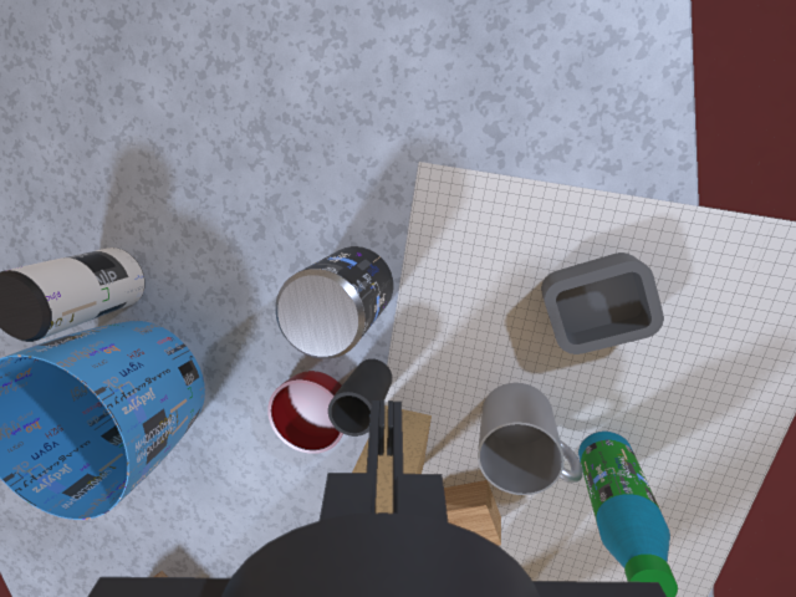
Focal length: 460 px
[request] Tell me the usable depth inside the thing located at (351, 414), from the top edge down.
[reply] about 3.0 inches
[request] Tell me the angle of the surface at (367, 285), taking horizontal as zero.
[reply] about 90 degrees
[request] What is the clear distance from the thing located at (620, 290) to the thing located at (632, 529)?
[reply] about 3.9 inches
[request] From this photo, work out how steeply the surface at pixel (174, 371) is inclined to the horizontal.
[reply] about 82 degrees
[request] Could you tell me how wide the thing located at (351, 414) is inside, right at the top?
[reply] about 1.5 inches
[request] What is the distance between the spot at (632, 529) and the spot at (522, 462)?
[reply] about 4.6 inches
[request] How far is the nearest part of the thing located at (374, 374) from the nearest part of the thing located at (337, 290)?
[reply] about 1.7 inches
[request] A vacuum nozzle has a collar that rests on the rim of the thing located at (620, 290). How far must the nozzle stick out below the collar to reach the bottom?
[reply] about 1.1 inches
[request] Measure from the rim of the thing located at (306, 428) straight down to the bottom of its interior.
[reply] about 0.9 inches
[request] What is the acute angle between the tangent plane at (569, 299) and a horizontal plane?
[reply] about 0 degrees
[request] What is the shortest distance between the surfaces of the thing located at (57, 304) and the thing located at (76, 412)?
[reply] about 0.3 inches
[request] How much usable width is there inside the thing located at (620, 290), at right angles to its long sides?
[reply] about 1.9 inches
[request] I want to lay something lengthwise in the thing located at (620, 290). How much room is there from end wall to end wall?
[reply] about 2.6 inches
